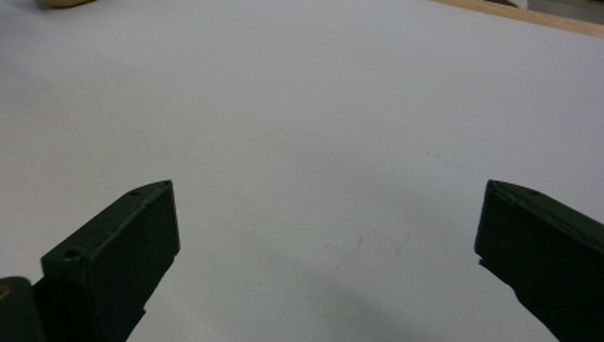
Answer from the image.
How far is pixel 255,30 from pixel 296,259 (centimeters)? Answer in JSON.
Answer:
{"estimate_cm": 23.6}
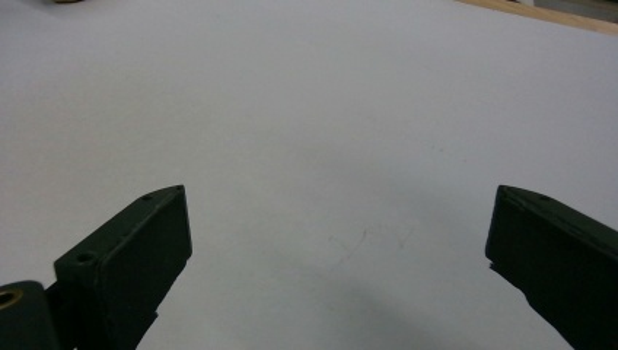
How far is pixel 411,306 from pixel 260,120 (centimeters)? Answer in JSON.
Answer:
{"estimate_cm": 14.2}
